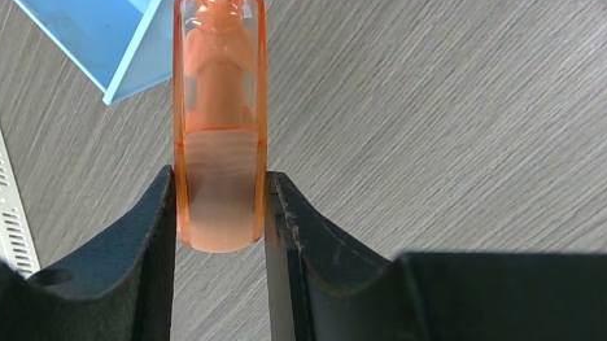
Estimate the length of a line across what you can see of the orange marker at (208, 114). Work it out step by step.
True size ≈ 2.3 cm
Opposite edges: (175, 114), (265, 114)
Size in the image = 265 − 175 = 90 px
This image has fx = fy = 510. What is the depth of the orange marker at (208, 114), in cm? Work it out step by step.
Distance from the camera = focal length × true size ÷ size in the image = 510 × 2.3 ÷ 90 = 13.0 cm
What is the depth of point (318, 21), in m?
0.266
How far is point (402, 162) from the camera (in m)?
0.265
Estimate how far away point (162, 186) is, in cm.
12.8
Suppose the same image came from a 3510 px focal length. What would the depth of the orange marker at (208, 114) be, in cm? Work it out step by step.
Distance from the camera = focal length × true size ÷ size in the image = 3510 × 2.3 ÷ 90 = 89.7 cm
